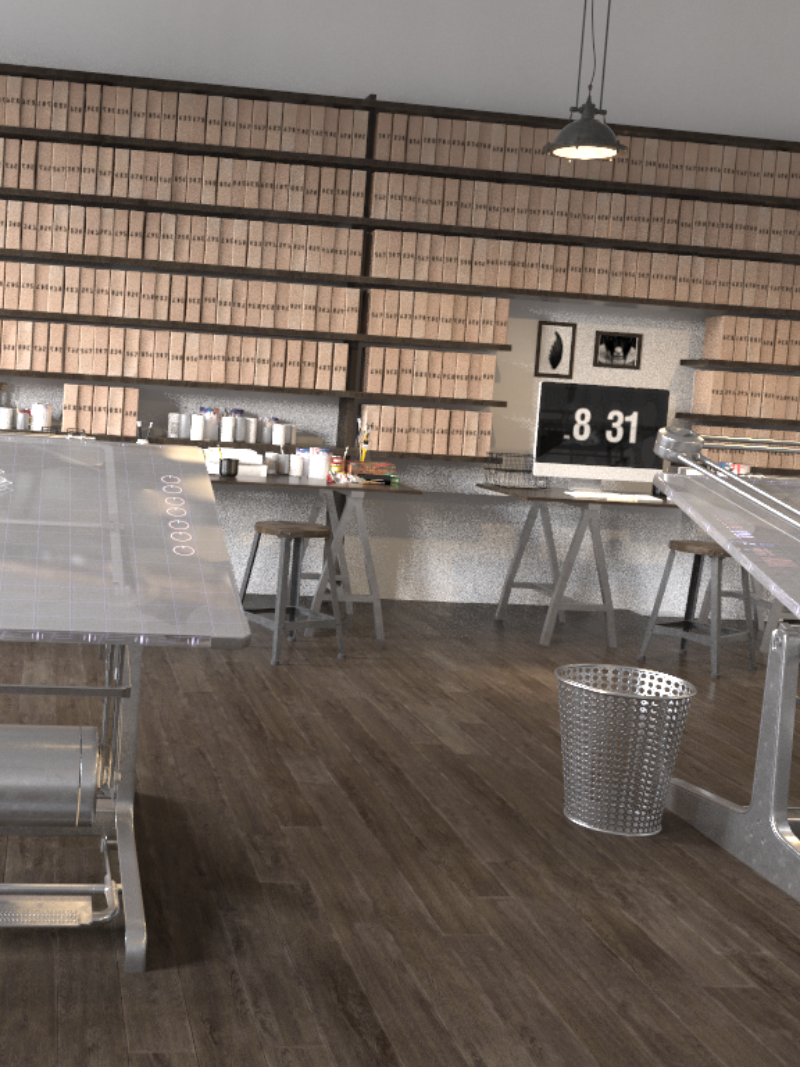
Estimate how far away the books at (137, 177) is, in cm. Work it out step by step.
Edge pixels: (138, 150), (134, 198)
Real span ≈ 22.4 cm
Span in the image = √((138 − 134)² + (198 − 150)²) = 48 px
Focal length ≈ 1230 px
Distance = focal length × real span / span in the image = 1230 × 22.4 / 48 = 574.0 cm
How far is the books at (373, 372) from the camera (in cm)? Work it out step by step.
Edge pixels: (375, 346), (371, 393)
Real span ≈ 22.7 cm
Span in the image = √((375 − 371)² + (393 − 346)²) = 47 px
Distance = focal length × real span / span in the image = 1230 × 22.7 / 47 = 594.1 cm
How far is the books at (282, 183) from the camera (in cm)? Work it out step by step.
Edge pixels: (282, 163), (279, 210)
Real span ≈ 22.7 cm
Span in the image = √((282 − 279)² + (210 − 163)²) = 47 px
Distance = focal length × real span / span in the image = 1230 × 22.7 / 47 = 594.1 cm
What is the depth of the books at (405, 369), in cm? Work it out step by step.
Edge pixels: (407, 348), (404, 395)
Real span ≈ 22.6 cm
Span in the image = √((407 − 404)² + (395 − 348)²) = 47 px
Distance = focal length × real span / span in the image = 1230 × 22.6 / 47 = 591.4 cm
